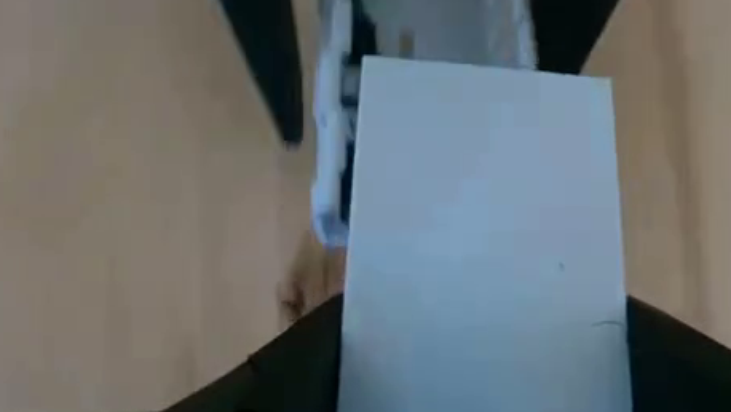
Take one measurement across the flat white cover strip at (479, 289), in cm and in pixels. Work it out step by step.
True size ≈ 4.8 cm
Edge pixels: (347, 289), (623, 289)
Apparent size = 623 - 347 = 276 px
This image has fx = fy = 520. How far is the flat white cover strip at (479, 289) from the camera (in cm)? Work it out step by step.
Depth = focal length · true size / apparent size = 520 · 4.8 / 276 = 9.0 cm
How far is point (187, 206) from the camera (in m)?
0.146
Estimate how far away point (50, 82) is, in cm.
14.6
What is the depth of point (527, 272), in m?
0.090
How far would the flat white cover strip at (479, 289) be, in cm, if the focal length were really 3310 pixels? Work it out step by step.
Depth = focal length · true size / apparent size = 3310 · 4.8 / 276 = 57.6 cm
